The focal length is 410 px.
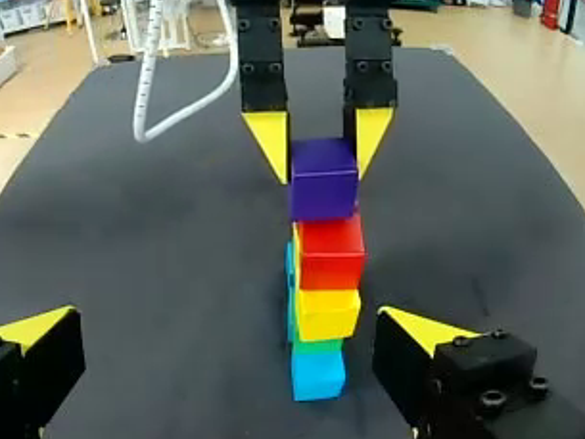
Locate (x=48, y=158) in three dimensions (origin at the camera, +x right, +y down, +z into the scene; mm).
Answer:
(-312, -73, 451)

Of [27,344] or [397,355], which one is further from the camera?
[397,355]

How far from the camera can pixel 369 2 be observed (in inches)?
6.61

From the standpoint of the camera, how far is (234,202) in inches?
15.46

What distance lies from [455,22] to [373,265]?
147.45 inches

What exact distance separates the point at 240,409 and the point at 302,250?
127 millimetres

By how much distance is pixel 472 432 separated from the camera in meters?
0.060

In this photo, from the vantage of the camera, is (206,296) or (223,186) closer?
(206,296)

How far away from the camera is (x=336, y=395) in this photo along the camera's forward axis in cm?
24.7

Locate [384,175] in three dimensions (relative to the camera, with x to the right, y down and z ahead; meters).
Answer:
(0.098, -0.045, 0.424)

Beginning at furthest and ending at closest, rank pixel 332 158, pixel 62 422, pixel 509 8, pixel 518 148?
1. pixel 509 8
2. pixel 518 148
3. pixel 62 422
4. pixel 332 158

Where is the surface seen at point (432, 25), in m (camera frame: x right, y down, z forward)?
(1.282, -1.653, 3.139)

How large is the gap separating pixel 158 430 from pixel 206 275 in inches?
5.39

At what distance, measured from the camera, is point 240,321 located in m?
0.298

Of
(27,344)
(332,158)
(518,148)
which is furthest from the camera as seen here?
(518,148)

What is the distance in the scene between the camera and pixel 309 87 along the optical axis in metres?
0.569

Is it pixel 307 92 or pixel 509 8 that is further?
pixel 509 8

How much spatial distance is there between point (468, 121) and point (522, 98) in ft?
6.982

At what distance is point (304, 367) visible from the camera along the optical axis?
9.42 inches

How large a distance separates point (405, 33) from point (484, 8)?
5.282 ft

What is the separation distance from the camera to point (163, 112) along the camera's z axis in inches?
20.54

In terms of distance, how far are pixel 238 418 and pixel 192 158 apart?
29.8 centimetres

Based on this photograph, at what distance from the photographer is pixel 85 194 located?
39.9cm
